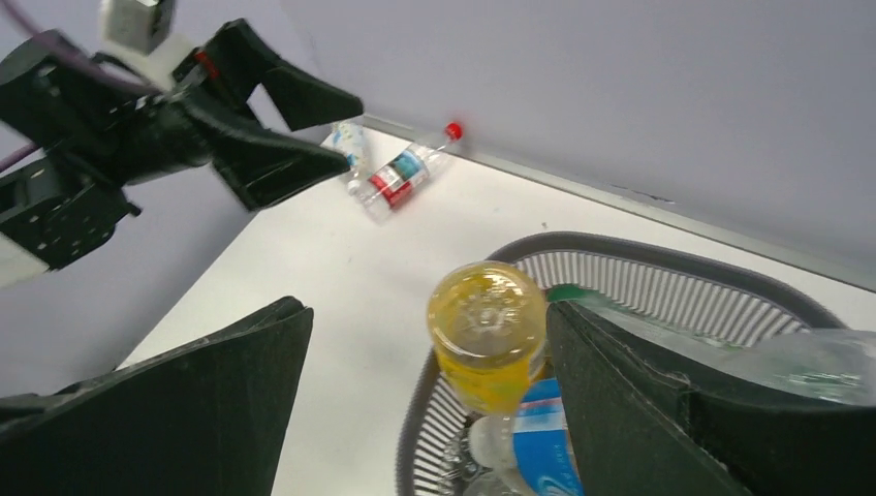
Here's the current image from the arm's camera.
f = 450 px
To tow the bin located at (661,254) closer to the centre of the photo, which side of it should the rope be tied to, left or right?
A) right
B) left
B
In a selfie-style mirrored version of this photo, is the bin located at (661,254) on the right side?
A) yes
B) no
B
